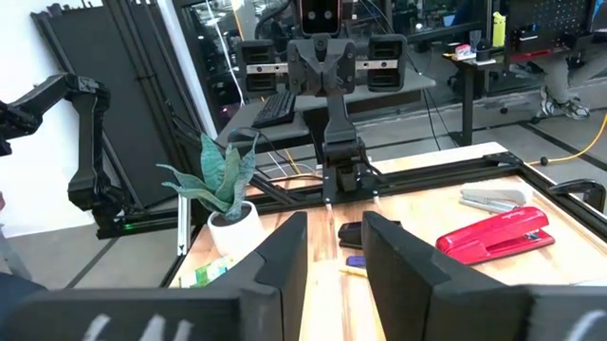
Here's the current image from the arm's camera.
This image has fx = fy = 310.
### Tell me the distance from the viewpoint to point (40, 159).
Close to 2.49 meters.

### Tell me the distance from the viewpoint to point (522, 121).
Close to 2.90 meters.

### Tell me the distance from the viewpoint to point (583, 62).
Close to 2.55 meters.

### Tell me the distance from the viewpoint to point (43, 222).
Close to 2.70 meters.

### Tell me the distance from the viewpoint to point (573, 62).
Close to 2.60 meters.

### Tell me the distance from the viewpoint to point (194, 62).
Close to 3.35 meters.

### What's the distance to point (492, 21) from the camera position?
It's about 2.35 meters away.

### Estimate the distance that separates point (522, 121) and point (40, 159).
About 4.28 meters apart.

